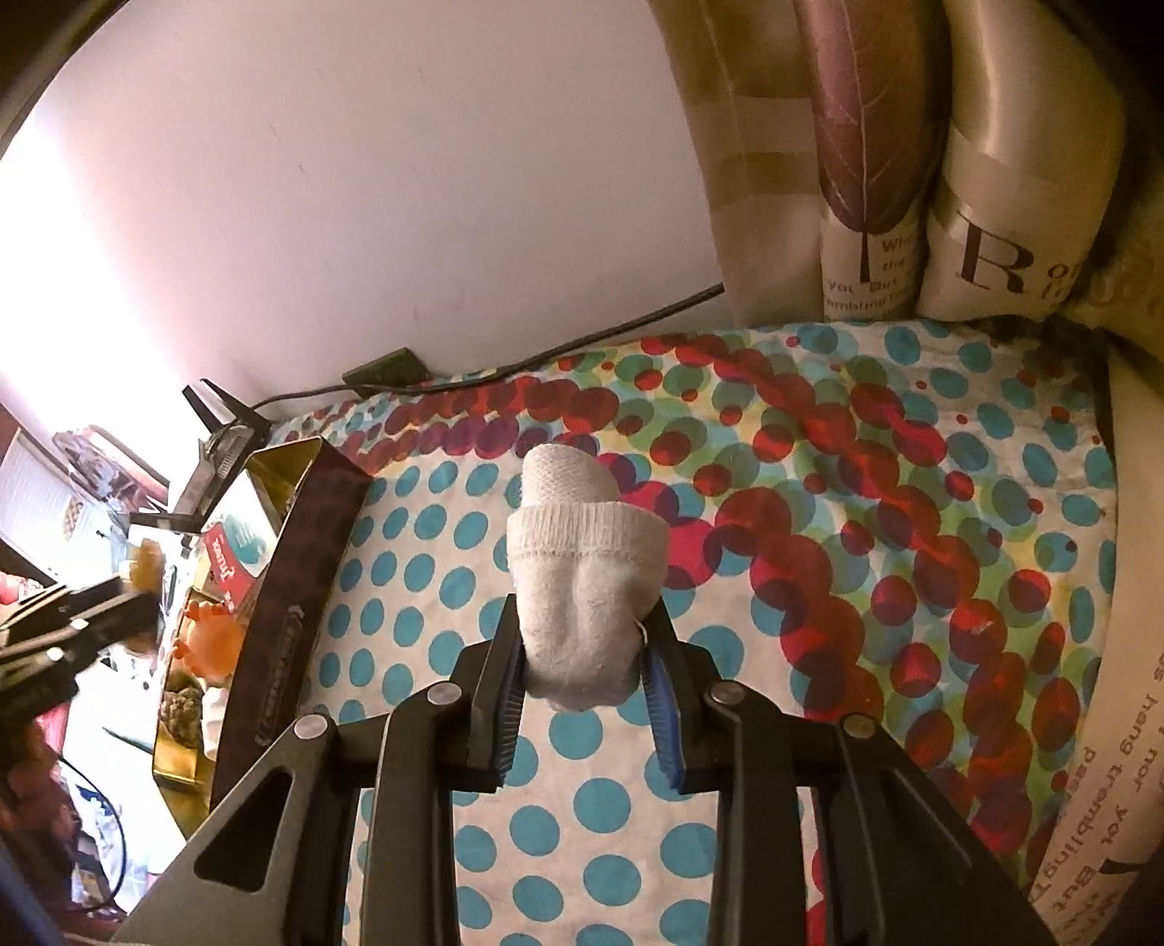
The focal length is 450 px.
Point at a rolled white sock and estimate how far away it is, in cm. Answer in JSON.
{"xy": [583, 575], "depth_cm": 9.7}
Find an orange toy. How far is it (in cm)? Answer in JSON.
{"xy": [212, 634], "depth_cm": 21.1}
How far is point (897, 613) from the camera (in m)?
0.136
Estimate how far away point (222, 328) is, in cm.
34.5
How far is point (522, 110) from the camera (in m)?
0.165
